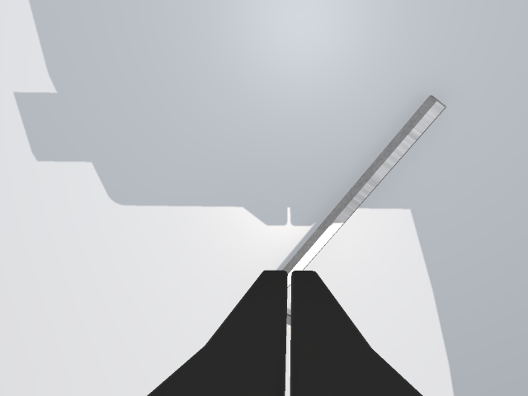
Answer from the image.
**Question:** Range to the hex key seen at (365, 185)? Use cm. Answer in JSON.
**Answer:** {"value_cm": 10.7}

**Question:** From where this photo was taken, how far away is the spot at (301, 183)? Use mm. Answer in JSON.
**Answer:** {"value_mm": 113}

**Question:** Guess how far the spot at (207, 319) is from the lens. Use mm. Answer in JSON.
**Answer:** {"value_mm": 139}

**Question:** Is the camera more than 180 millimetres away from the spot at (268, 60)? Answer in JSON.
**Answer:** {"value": false}

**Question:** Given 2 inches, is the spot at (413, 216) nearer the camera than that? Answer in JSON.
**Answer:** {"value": false}

